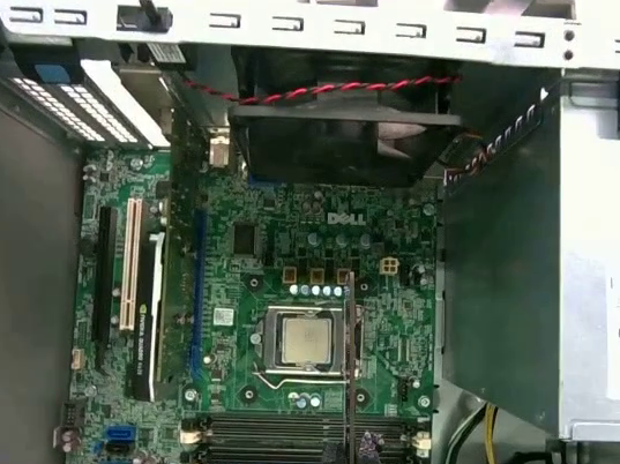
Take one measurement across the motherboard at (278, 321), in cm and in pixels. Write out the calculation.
Physical size ≈ 24.3 cm
Edges: (76, 314), (433, 328)
Apparent size = √((433 - 76)² + (328 - 314)²) = 357 px
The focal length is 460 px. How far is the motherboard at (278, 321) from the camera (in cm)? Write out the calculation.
Depth = focal length × physical size / apparent size = 460 × 24.3 / 357 = 31.3 cm
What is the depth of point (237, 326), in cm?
31.1
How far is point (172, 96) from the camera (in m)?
0.23
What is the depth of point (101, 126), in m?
0.28
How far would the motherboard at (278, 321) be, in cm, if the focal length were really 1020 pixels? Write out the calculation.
Depth = focal length × physical size / apparent size = 1020 × 24.3 / 357 = 69.4 cm
